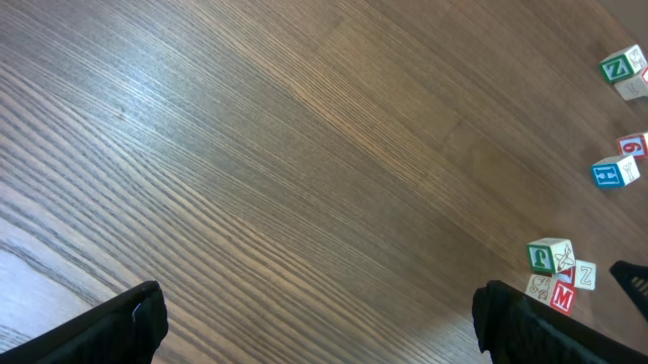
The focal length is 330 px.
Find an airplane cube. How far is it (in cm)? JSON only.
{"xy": [615, 171], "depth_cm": 38.8}
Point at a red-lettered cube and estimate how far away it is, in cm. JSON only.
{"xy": [631, 145], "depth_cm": 41.7}
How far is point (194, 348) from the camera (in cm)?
26.4
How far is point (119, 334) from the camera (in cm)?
7.6
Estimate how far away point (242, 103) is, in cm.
29.2
